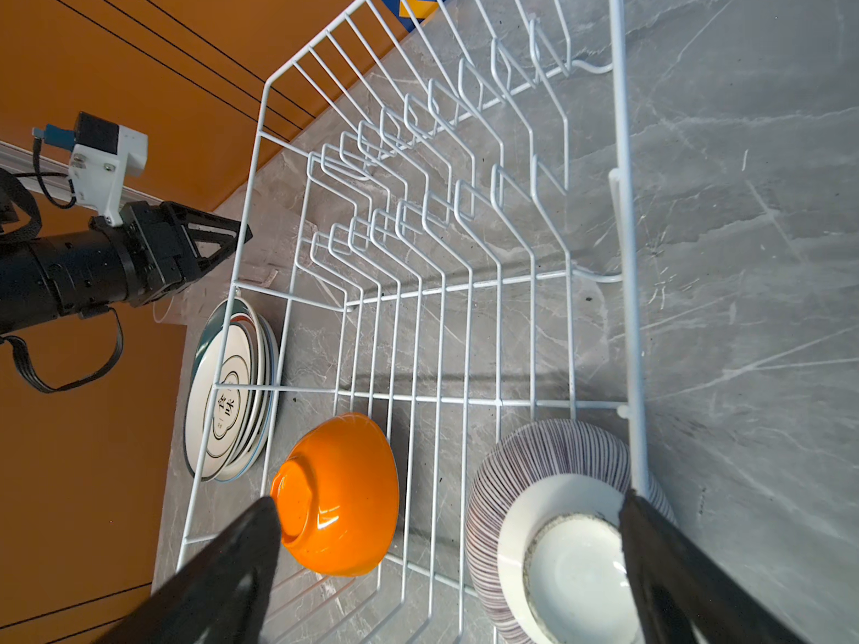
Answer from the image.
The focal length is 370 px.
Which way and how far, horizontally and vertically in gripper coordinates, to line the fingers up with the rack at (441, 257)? Left: 0.3 cm, then down: 2.9 cm
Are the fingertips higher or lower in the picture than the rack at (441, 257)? Lower
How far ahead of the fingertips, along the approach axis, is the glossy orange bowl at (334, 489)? 11.7 cm
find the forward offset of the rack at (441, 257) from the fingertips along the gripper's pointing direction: 25.9 cm
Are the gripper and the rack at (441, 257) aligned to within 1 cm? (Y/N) N
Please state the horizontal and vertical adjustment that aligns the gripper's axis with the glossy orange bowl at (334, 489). Left: 7.8 cm, then down: 13.9 cm
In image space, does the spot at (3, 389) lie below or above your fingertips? Above
